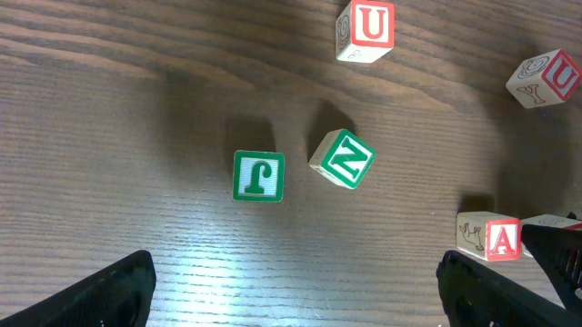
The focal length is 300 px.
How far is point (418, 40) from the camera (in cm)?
22.9
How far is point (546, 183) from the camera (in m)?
0.26
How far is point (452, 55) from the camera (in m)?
0.23
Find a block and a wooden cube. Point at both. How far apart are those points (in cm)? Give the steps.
Block: pixel (544, 81), depth ≈ 21.8 cm
Wooden cube: pixel (487, 230), depth ≈ 21.0 cm
Offset across the image ≈ 11.9 cm
Depth offset = 21.8 − 21.0 = 0.8 cm
Total distance = √(offset across the image² + depth offset²) = √(11.9² + 0.8²) = 11.9 cm
